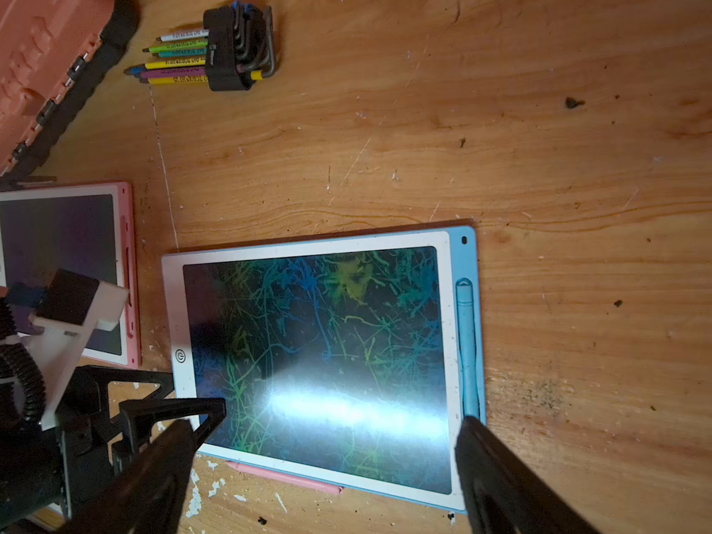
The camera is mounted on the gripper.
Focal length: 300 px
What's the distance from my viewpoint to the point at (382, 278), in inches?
Roughly 8.9 inches from the viewpoint.
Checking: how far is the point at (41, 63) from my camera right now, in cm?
The camera is 25.2 centimetres from the point at (41, 63).
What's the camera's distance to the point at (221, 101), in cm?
About 25.8 centimetres from the camera.
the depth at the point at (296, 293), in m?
Its depth is about 0.249 metres.
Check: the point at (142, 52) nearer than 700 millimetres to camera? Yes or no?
Yes
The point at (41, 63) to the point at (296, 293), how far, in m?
I get 0.311 metres.
